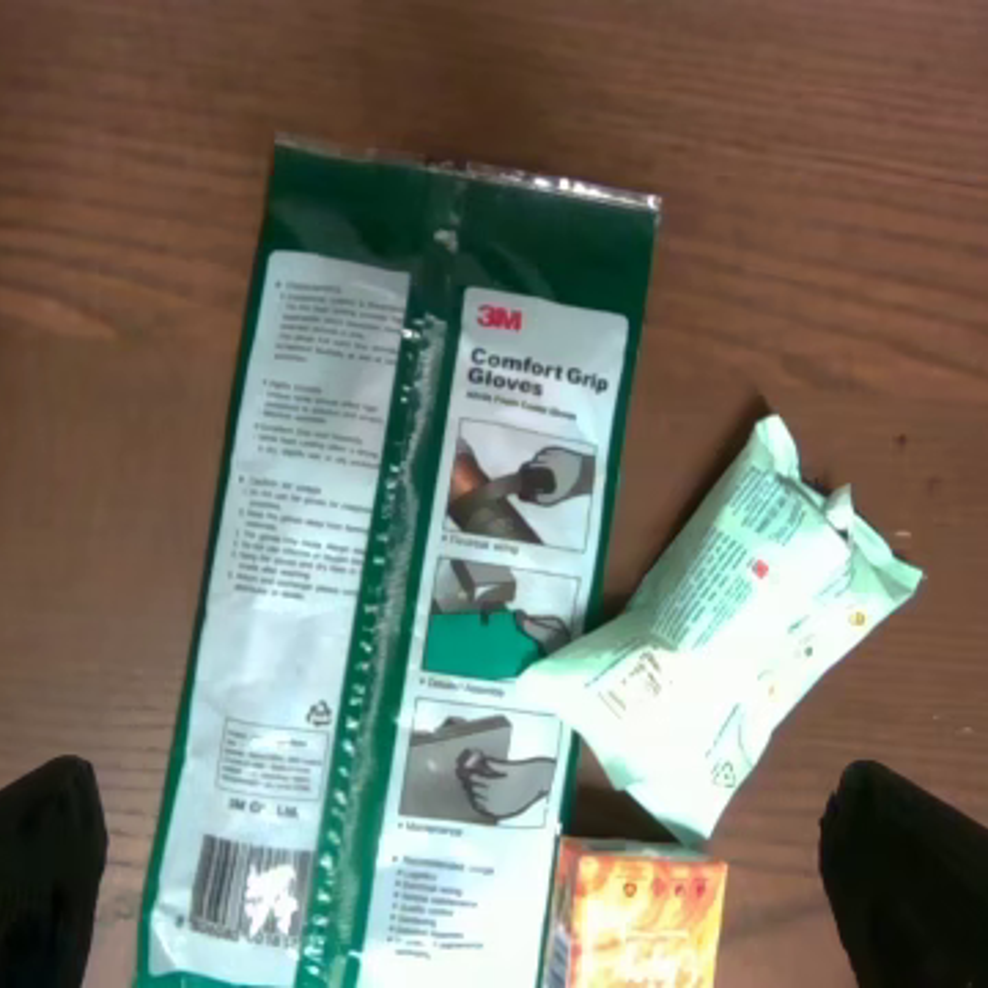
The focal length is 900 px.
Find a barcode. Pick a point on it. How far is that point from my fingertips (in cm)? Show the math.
Where the fingertips would meet: pixel (448, 811), depth ≈ 9.5 cm
Barcode: pixel (245, 907), depth ≈ 27.8 cm
Ahead = object depth − fingertip depth = 27.8 − 9.5 = 18.3 cm
Right of the fingertips ≈ -6.6 cm
Down from the fingertips ≈ 9.5 cm
Straight-line distance = √(ahead² + right² + down²) = √(18.3² + (-6.6)² + 9.5²) = 21.6 cm
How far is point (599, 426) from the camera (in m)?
0.31
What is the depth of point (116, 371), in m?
0.30
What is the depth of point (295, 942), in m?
0.28
